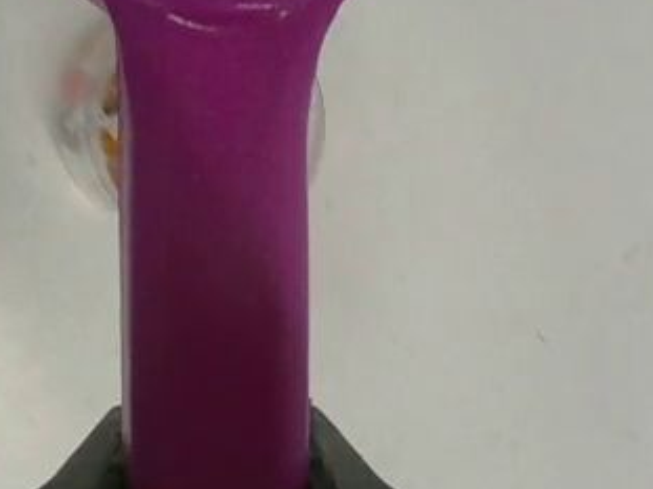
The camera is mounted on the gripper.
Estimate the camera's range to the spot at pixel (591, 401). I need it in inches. Its depth is about 19.7 inches.
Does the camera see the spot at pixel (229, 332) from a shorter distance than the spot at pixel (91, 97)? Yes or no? Yes.
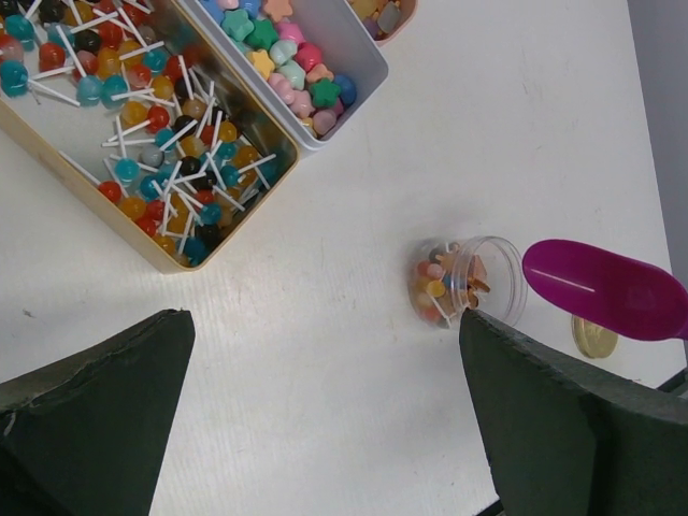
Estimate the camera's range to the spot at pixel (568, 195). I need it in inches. Its depth is about 22.3 inches.
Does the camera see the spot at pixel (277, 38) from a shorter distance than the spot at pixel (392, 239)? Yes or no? Yes.
